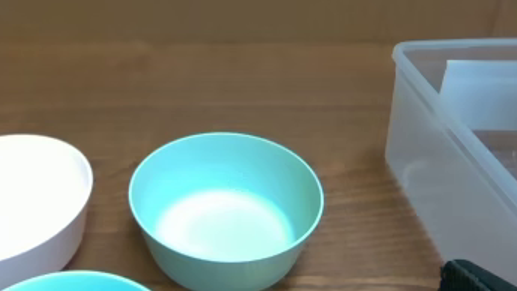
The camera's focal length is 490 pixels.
Along the approach vector, what's the offset from the TCP to the bowl at (225, 194)?
A. 3.6 cm B. 21.9 cm C. 12.0 cm D. 6.6 cm
B
To get my fingers lined up with the bowl at (225, 194), which way and how far do I move sideways?
Right 1.7 cm.
